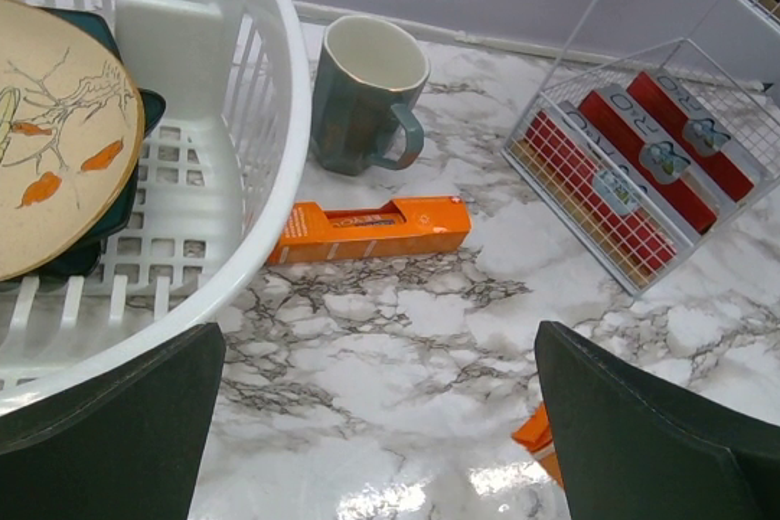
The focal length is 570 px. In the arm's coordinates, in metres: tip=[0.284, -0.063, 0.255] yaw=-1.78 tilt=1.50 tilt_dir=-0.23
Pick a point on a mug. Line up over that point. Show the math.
Mug: at (353, 104)
Where the gripper would land: (268, 518)
Offset right in the image ~ 0.016 m
Offset up in the image ~ 0.266 m
Image right, in the arm's axes = (cos(yaw), sin(yaw)) = (cos(-1.78), sin(-1.78)) = (-0.208, -0.978)
Image up, in the arm's axes = (-sin(yaw), cos(yaw)) = (0.978, -0.208)
Move = offset right * image right + offset up * image up = 0.016 * (-0.208, -0.978) + 0.266 * (0.978, -0.208) = (0.257, -0.071) m
Goal = tip + move = (0.284, -0.063) + (0.257, -0.071) = (0.541, -0.134) m
Length of the move = sqrt(0.257**2 + (-0.071)**2) = 0.267 m
Lined up before moving (within 0.02 m)? 0.267 >= 0.02, so no
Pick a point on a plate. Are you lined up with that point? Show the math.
Plate: at (39, 111)
Where the gripper would land: (268, 518)
Offset right in the image ~ -0.179 m
Offset up in the image ~ 0.208 m
Image right, in the arm's axes = (cos(yaw), sin(yaw)) = (cos(-1.78), sin(-1.78)) = (-0.208, -0.978)
Image up, in the arm's axes = (-sin(yaw), cos(yaw)) = (0.978, -0.208)
Move = offset right * image right + offset up * image up = -0.179 * (-0.208, -0.978) + 0.208 * (0.978, -0.208) = (0.241, 0.132) m
Goal = tip + move = (0.284, -0.063) + (0.241, 0.132) = (0.525, 0.069) m
Length of the move = sqrt(0.241**2 + 0.132**2) = 0.275 m
Lined up (within 0.02 m)? 0.275 >= 0.02, so no
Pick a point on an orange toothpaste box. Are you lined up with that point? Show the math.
Orange toothpaste box: at (414, 223)
Where the gripper would land: (268, 518)
Offset right in the image ~ 0.081 m
Offset up in the image ~ 0.214 m
Image right, in the arm's axes = (cos(yaw), sin(yaw)) = (cos(-1.78), sin(-1.78)) = (-0.208, -0.978)
Image up, in the arm's axes = (-sin(yaw), cos(yaw)) = (0.978, -0.208)
Move = offset right * image right + offset up * image up = 0.081 * (-0.208, -0.978) + 0.214 * (0.978, -0.208) = (0.192, -0.124) m
Goal = tip + move = (0.284, -0.063) + (0.192, -0.124) = (0.476, -0.187) m
Length of the move = sqrt(0.192**2 + (-0.124)**2) = 0.229 m
Lined up (within 0.02 m)? 0.229 >= 0.02, so no
